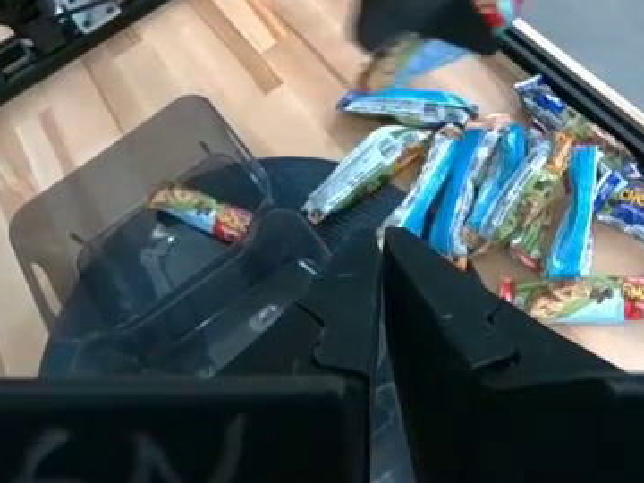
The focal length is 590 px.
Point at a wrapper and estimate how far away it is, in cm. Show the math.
Pixel: (594, 299)
Edge pixels: (599, 276), (599, 322)
Size in the image = 322 − 276 = 46 px
Real size ≈ 3.3 cm
Depth = focal length × real size ÷ size in the image = 590 × 3.3 ÷ 46 = 42.3 cm
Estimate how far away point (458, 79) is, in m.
0.561
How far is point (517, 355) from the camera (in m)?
0.062
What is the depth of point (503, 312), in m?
0.073
